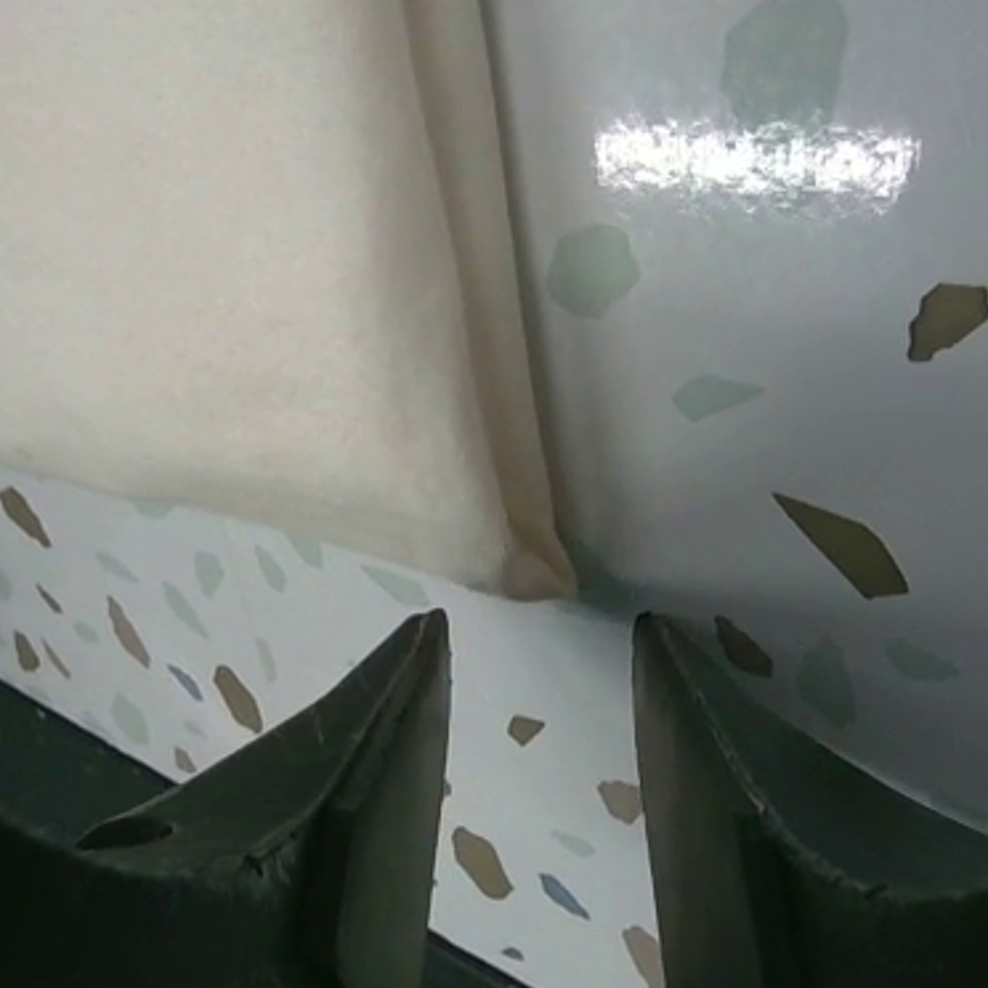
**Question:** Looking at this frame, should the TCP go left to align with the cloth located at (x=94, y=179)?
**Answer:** Yes.

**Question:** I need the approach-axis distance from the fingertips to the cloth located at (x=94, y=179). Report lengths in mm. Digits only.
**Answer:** 45

